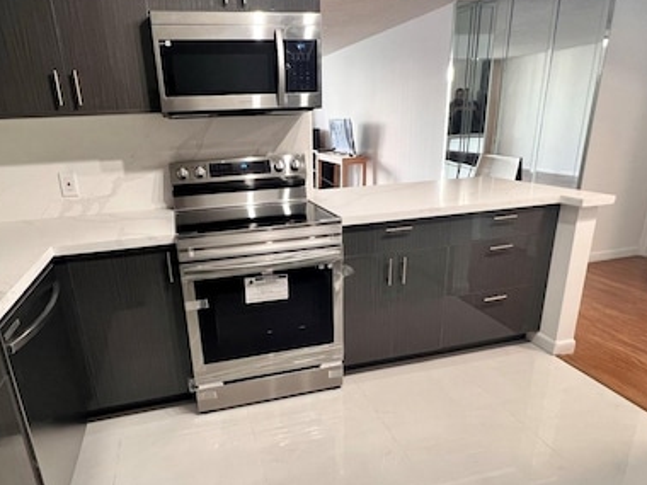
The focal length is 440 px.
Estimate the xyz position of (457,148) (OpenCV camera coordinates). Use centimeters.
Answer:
(146, -102, 514)

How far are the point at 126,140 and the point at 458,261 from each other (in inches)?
71.1

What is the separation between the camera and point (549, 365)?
2.52 m

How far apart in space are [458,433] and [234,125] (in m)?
1.84

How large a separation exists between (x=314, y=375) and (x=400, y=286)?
0.63m

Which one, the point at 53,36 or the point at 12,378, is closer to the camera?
the point at 12,378

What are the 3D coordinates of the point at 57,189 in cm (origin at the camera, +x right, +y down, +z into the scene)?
(-133, -26, 210)

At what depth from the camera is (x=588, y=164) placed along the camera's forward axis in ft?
12.9

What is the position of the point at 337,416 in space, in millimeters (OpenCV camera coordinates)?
(61, 831, 2044)

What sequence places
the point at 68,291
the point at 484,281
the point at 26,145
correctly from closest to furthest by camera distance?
the point at 68,291, the point at 26,145, the point at 484,281

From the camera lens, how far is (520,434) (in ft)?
6.37

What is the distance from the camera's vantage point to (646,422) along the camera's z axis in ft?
6.74

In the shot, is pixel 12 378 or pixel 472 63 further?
pixel 472 63

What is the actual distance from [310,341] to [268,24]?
143 cm

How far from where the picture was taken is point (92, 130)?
2119 millimetres

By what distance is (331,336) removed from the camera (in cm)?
216

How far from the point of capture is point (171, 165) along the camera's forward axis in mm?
2212

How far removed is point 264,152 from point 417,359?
1.45 m

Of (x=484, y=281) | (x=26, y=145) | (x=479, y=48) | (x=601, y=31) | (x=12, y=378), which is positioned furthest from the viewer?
(x=479, y=48)

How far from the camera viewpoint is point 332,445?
1.86 meters

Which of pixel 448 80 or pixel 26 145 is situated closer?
pixel 26 145

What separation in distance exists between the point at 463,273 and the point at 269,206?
3.57 feet

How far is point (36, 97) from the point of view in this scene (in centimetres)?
177
